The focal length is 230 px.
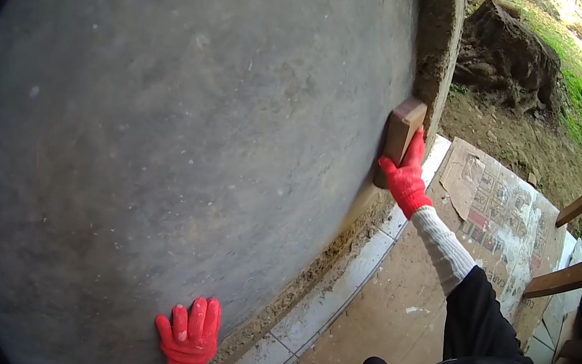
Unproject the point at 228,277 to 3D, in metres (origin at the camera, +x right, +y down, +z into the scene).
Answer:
(-0.084, 0.126, 0.275)

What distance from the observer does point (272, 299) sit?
1.519ft

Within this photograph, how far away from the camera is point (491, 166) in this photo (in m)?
0.52

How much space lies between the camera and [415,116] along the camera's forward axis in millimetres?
336

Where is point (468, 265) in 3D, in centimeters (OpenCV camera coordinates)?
(27.5, 13.4, 25.7)

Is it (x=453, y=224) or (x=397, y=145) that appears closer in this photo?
(x=397, y=145)

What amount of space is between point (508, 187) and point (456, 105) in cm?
43.4

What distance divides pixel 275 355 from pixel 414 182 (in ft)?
1.74

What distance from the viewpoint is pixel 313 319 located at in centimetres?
49.0

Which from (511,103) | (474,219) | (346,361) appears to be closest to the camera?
(346,361)

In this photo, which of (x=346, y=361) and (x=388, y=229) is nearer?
(x=346, y=361)

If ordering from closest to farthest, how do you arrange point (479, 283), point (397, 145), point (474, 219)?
point (479, 283) < point (397, 145) < point (474, 219)

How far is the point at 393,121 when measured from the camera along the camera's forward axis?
13.63 inches

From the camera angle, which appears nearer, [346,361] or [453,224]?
[346,361]

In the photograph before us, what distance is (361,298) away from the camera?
19.06 inches

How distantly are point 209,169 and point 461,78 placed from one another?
109.7cm

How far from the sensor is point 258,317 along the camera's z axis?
0.46 meters

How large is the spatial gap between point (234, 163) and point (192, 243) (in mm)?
89

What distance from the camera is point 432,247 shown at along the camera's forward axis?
1.040 ft

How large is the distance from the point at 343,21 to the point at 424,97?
290 millimetres

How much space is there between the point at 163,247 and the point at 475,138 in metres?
0.98

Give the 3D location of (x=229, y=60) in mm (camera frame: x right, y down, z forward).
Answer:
(-40, -77, 127)

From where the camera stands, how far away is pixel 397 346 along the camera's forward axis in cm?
39.5
